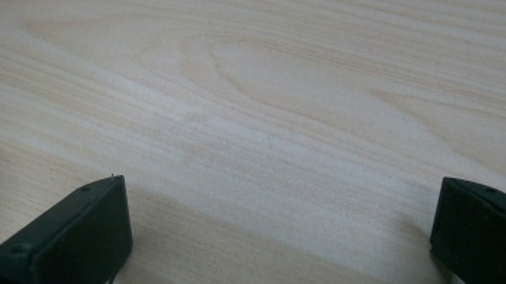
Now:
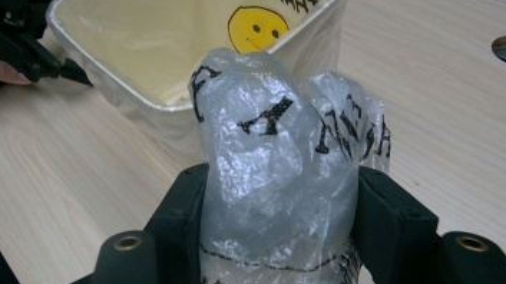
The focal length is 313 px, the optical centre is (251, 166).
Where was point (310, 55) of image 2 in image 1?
out of view
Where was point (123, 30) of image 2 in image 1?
out of view
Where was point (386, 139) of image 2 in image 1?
out of view
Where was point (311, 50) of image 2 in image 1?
out of view
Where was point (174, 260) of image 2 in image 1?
on the gripper
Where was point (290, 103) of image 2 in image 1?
out of view
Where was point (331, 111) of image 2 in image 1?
out of view
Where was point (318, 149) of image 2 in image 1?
out of view
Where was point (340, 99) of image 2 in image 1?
out of view
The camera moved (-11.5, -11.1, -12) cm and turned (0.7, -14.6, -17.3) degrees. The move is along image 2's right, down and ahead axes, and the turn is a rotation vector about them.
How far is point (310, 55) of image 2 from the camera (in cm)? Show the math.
In image 1: out of view, so can't triangulate
Depth ~ 19.8 cm
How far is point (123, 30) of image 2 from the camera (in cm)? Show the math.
In image 1: out of view, so can't triangulate
Depth ~ 26.2 cm
